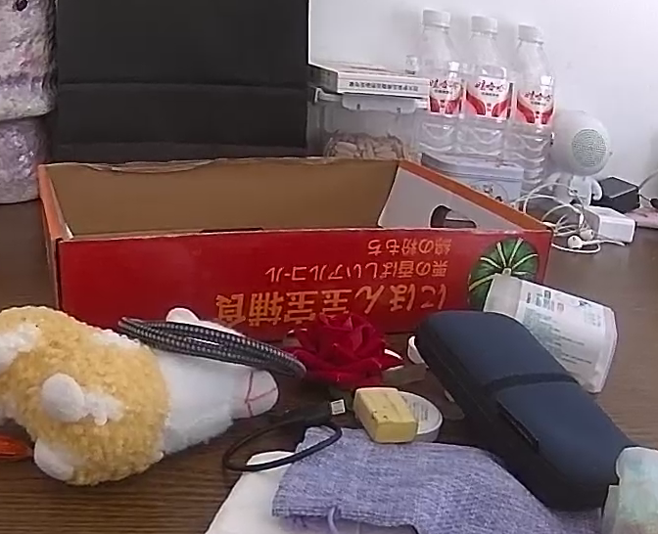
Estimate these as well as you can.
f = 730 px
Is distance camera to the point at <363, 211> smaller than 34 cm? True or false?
false
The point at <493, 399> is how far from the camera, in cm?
33.0
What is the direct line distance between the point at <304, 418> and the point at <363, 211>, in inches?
15.0
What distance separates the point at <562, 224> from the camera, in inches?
31.8
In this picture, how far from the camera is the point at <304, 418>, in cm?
32.9
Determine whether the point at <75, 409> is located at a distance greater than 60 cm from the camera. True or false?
false
